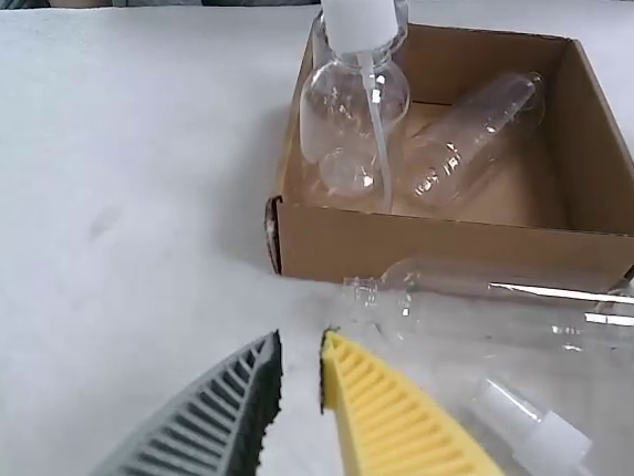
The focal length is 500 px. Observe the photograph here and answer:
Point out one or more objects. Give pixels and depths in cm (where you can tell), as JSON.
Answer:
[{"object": "white counter", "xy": [106, 202], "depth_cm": 31.1}, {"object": "capped bottle", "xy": [356, 103]}, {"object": "clear bottle", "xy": [492, 306]}, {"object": "cardboard box", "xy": [448, 247], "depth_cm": 23.8}]

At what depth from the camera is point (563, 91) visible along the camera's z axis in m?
0.316

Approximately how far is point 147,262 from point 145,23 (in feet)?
0.886

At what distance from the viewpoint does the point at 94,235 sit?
0.964 ft

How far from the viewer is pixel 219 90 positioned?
0.384 meters

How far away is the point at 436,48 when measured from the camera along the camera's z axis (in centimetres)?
33.1

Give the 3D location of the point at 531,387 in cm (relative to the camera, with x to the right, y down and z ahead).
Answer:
(9.9, 6.9, 23.0)

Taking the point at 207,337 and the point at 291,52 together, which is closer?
the point at 207,337

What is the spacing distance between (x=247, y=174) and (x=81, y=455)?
0.184 metres

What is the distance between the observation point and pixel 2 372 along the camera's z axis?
23.7cm

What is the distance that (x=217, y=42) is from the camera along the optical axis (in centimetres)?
42.6

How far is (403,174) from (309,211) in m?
0.108

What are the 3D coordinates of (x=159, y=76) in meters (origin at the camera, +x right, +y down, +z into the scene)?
(-0.123, -0.126, 0.397)

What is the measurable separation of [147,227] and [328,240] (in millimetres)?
118

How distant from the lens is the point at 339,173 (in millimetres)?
264

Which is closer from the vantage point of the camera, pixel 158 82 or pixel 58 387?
pixel 58 387

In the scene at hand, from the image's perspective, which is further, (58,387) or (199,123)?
(199,123)

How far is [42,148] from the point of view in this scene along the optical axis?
34.2cm
